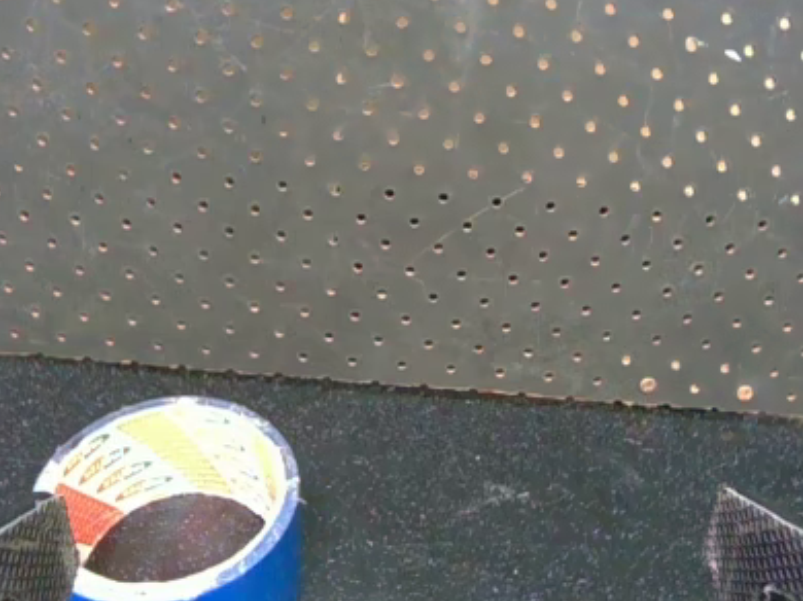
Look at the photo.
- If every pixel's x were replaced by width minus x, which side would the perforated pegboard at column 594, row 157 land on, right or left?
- Left
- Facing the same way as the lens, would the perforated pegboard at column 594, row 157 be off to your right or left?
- Right
